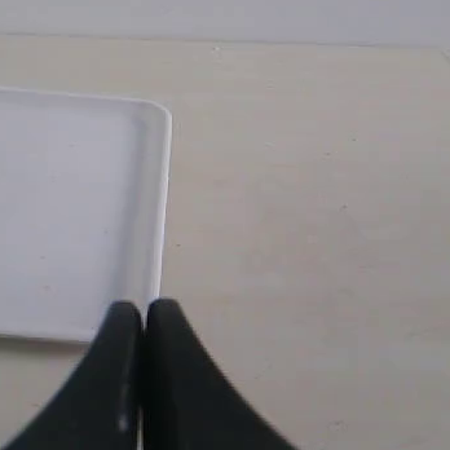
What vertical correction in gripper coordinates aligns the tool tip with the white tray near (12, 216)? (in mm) Go 98 mm down.
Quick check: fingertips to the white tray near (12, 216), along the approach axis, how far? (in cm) 28.0 cm ahead.
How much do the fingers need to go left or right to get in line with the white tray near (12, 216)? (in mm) 85 mm to the left, more or less.
